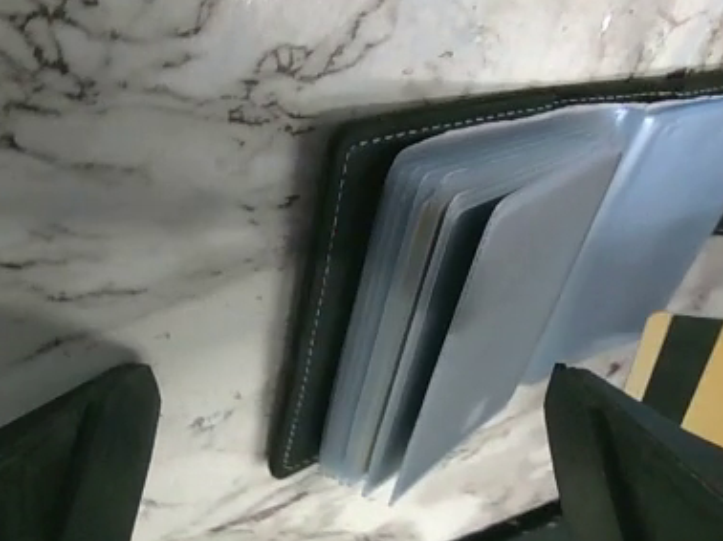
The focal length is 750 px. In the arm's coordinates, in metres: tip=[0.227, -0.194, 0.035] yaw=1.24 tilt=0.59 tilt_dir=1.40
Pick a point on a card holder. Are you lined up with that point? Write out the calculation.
Card holder: at (362, 153)
Going straight down, the gripper lands at: (307, 330)
Error right in the image ≈ 0.014 m
Error up in the image ≈ 0.041 m
Image right, in the arm's axes = (cos(yaw), sin(yaw)) = (cos(1.24), sin(1.24)) = (0.325, 0.946)
Image up, in the arm's axes = (-sin(yaw), cos(yaw)) = (-0.946, 0.325)
Move = error right · image right + error up · image up = 0.014 · (0.325, 0.946) + 0.041 · (-0.946, 0.325) = (-0.034, 0.027) m
Target = tip + move = (0.227, -0.194) + (-0.034, 0.027) = (0.193, -0.167) m
Length of the move = √((-0.034)² + 0.027²) = 0.043 m
Lined up (within 0.02 m)? 0.043 ≥ 0.02, so no
